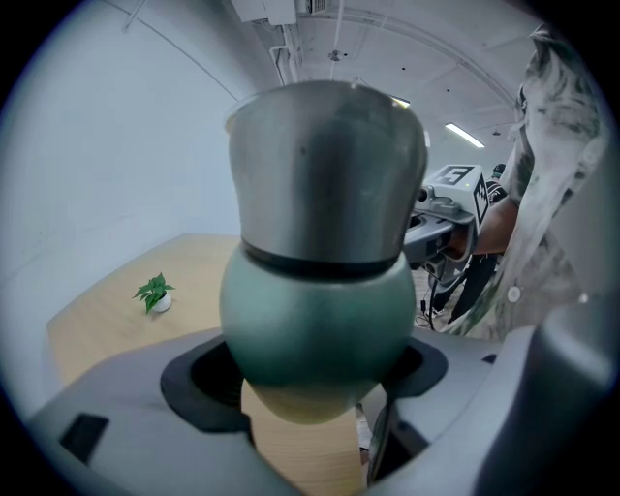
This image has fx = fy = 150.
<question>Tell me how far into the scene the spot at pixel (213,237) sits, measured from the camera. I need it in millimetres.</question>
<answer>Roughly 912 mm.</answer>
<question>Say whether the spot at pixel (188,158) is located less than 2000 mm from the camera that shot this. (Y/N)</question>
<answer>Y</answer>
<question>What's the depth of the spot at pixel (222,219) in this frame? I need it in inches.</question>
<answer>57.4 in.</answer>
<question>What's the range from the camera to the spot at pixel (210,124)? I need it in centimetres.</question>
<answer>About 102.1 cm.</answer>
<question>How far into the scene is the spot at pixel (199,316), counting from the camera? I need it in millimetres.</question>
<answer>335 mm from the camera.</answer>
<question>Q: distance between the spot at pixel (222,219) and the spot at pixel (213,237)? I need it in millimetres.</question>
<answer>That's roughly 666 mm.</answer>
